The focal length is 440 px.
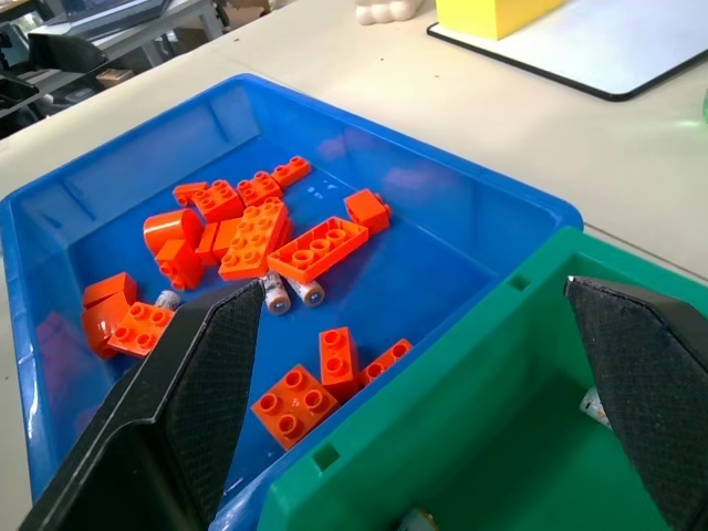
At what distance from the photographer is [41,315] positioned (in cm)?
24.7

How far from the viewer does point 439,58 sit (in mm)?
474

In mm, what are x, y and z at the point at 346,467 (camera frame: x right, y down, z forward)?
(-1, 58, 126)

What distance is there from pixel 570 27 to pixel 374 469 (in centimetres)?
48.0

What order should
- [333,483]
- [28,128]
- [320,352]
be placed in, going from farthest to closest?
[28,128] → [320,352] → [333,483]

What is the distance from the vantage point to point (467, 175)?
0.22 metres

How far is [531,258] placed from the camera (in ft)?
0.52

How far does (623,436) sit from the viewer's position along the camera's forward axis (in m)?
0.08

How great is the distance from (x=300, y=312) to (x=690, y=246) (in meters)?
0.21

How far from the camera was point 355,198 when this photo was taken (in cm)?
29.9

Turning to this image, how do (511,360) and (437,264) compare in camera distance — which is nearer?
(511,360)

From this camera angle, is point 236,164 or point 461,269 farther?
point 236,164

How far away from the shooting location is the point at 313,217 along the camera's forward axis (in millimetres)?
318

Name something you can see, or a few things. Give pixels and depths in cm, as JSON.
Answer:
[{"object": "batteries", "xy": [277, 298], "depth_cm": 25.7}]

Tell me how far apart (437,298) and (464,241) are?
1.49 inches

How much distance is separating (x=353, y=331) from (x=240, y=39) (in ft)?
2.16

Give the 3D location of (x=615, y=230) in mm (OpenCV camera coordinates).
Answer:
(147, -20, 239)

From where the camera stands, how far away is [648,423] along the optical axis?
7.2cm
